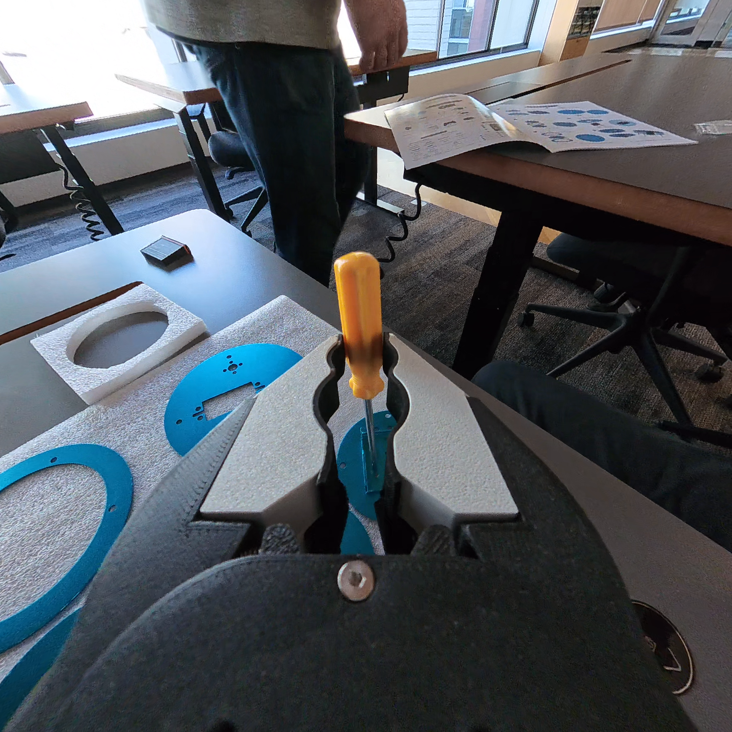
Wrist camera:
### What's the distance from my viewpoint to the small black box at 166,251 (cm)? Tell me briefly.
40.4 cm, roughly.

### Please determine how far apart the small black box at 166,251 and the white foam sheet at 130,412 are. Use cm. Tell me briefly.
Roughly 25.5 cm.

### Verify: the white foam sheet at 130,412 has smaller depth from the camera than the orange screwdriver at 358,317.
nope

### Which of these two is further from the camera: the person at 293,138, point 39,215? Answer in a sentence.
Point 39,215 is more distant.

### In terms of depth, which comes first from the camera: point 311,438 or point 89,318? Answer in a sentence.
Point 311,438 is closer.

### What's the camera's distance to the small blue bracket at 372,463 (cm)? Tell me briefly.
20.4 cm.

